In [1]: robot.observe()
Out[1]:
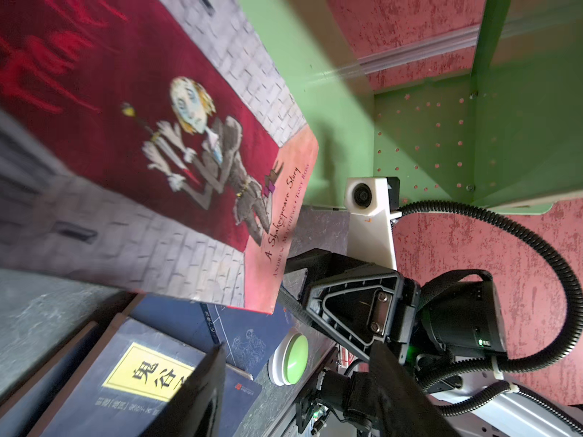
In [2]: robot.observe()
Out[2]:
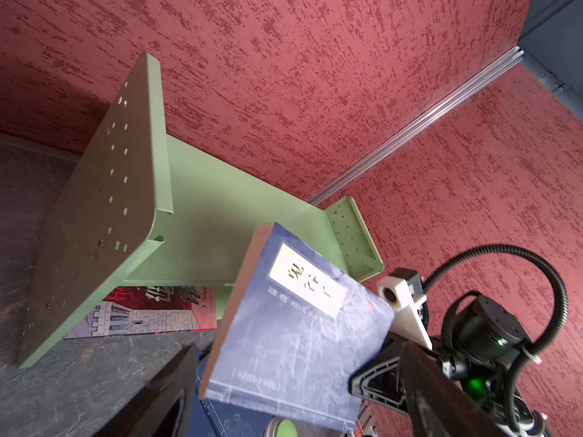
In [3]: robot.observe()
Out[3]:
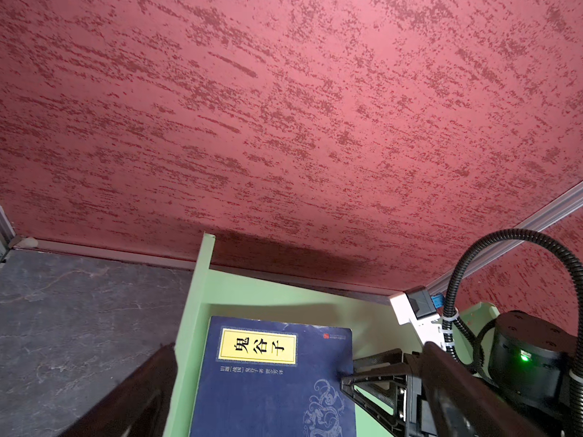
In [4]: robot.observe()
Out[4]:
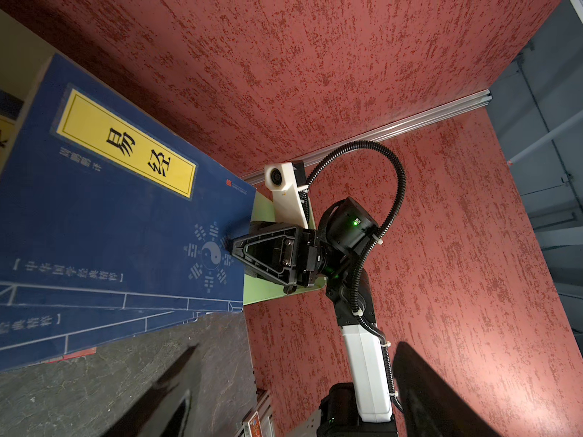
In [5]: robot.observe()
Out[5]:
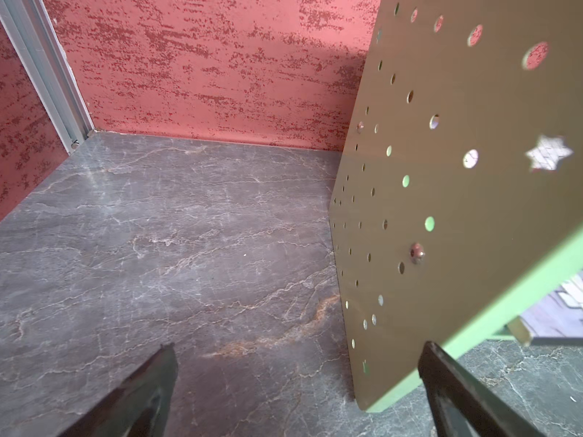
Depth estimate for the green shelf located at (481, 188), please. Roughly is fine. Around 79 mm.
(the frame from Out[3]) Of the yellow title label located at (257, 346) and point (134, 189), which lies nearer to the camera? The yellow title label located at (257, 346) is nearer the lens.
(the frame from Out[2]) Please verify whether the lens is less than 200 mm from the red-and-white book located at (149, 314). no
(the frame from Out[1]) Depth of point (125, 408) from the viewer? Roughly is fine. Somewhere near 194 mm.
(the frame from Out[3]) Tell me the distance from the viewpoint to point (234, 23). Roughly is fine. Roughly 299 mm.
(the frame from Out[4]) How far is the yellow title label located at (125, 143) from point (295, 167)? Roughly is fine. About 178 mm apart.
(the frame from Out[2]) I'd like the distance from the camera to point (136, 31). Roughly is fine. About 388 mm from the camera.
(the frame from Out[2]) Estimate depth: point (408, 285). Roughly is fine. Somewhere near 288 mm.
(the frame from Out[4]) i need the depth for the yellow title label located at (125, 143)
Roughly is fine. Around 171 mm.
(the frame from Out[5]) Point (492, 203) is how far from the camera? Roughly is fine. Estimated at 75 mm.
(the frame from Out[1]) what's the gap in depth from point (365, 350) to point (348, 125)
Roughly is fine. Close to 146 mm.
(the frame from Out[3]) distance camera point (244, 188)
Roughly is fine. It's 490 mm away.
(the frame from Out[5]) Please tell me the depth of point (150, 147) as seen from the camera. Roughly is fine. About 363 mm from the camera.
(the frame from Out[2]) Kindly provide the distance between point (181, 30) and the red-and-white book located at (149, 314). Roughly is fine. approx 417 mm
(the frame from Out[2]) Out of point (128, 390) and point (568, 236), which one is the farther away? Point (568, 236) is more distant.
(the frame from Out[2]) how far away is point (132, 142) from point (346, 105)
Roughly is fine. Just about 589 mm.
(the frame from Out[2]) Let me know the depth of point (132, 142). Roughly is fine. Depth: 216 mm.
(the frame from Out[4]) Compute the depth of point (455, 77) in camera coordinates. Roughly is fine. It's about 636 mm away.
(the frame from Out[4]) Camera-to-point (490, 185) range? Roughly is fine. 741 mm or so.
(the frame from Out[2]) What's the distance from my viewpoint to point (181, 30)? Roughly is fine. Its depth is about 405 mm.
